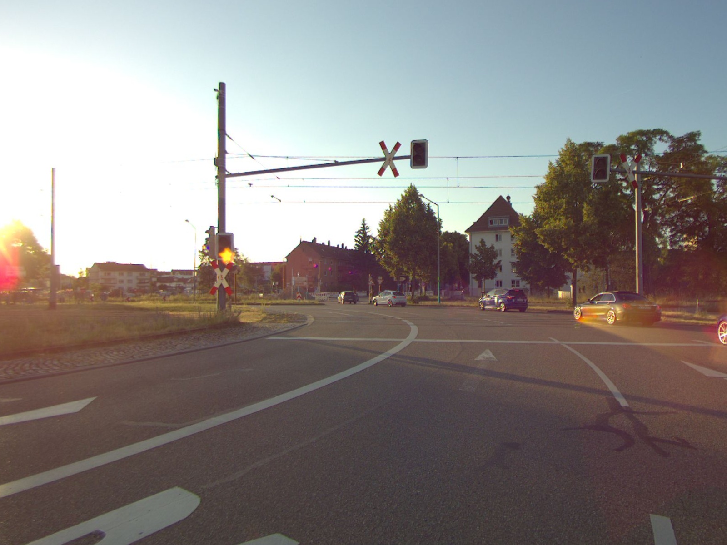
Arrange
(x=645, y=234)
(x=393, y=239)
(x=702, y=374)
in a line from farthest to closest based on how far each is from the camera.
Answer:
(x=393, y=239), (x=645, y=234), (x=702, y=374)

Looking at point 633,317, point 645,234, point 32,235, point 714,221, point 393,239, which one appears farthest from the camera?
point 32,235

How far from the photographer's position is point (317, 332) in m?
13.0

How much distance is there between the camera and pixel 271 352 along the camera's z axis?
9.38 m

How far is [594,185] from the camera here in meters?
30.7

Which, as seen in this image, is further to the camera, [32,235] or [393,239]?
[32,235]

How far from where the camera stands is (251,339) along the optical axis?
37.8ft

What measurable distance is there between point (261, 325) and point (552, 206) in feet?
77.3

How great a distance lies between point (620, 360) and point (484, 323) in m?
8.17

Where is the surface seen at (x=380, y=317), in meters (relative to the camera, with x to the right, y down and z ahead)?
(0.71, 1.83, 18.81)

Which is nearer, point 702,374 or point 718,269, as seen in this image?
point 702,374

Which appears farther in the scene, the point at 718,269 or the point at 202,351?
the point at 718,269

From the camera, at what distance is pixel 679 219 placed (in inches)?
1714

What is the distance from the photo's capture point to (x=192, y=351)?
9531 mm

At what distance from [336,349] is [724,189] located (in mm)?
45586

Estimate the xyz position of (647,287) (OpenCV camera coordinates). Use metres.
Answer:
(24.16, 1.19, 36.70)

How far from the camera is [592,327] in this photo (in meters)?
15.2

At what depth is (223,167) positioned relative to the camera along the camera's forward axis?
56.0 ft

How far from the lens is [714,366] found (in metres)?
7.81

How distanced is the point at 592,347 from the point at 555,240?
857 inches

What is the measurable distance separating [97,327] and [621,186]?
35.2m

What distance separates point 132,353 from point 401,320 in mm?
10301

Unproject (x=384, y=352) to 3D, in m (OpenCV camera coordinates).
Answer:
(0.44, 1.61, 9.38)
